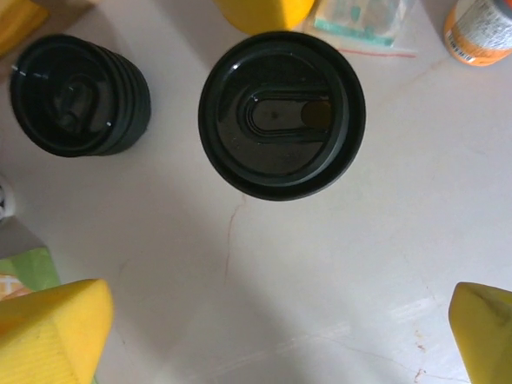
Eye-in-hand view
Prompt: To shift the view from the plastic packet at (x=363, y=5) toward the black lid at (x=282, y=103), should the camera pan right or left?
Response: Left

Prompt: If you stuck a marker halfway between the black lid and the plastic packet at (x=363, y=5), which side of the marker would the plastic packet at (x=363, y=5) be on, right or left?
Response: Right

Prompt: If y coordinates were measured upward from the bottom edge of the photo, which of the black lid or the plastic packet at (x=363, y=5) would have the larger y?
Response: The plastic packet

